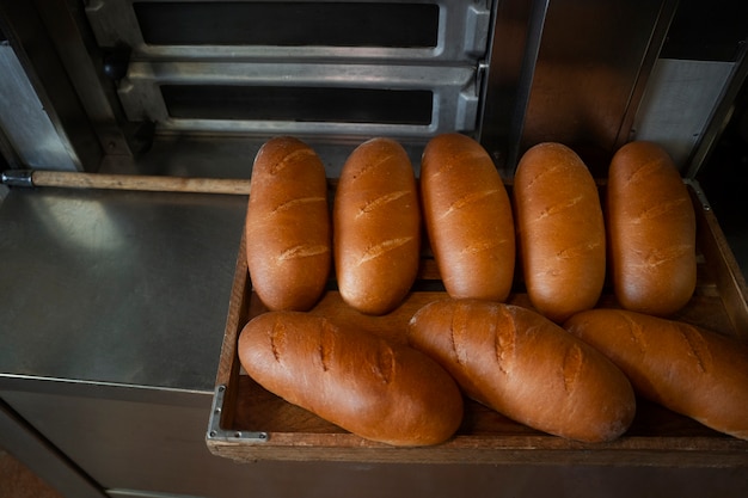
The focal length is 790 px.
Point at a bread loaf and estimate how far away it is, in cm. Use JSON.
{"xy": [525, 367], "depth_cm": 82.3}
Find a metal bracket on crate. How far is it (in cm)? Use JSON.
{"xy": [225, 432], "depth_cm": 83.4}
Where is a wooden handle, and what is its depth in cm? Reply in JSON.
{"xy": [139, 183], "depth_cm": 113.4}
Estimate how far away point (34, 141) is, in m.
1.127
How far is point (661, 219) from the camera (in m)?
0.922
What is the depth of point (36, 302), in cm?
102.9
